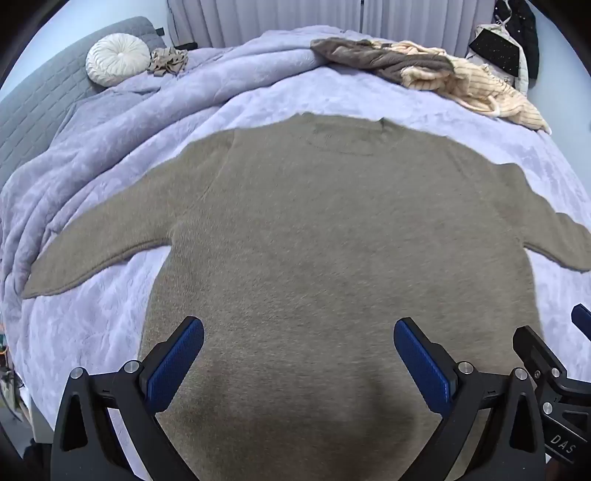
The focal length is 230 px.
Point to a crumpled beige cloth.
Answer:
[168,61]

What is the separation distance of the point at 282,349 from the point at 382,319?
0.08 metres

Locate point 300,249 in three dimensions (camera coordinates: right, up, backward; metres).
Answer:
(0.003, 0.002, -0.202)

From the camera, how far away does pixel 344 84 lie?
1.279 feet

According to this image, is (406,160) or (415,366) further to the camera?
(406,160)

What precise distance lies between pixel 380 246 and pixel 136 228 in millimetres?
268

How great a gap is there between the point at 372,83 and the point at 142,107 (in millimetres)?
496

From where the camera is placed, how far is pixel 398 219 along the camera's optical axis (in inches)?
8.41

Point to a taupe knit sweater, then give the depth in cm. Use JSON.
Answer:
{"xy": [314, 222], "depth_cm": 21.7}

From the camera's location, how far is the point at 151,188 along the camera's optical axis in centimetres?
25.0

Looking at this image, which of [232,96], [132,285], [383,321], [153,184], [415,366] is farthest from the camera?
[232,96]

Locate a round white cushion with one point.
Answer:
(118, 57)

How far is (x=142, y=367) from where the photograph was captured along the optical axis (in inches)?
2.45

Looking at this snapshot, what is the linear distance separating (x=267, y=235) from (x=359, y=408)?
6.59 inches

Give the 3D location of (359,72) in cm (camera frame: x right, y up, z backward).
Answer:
(16.0, 46.4, -43.8)

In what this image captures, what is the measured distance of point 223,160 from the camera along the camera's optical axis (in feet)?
0.87

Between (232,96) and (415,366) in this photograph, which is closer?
(415,366)

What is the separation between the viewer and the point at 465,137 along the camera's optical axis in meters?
0.28

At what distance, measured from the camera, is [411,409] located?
12.4 cm

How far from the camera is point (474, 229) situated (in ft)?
0.66
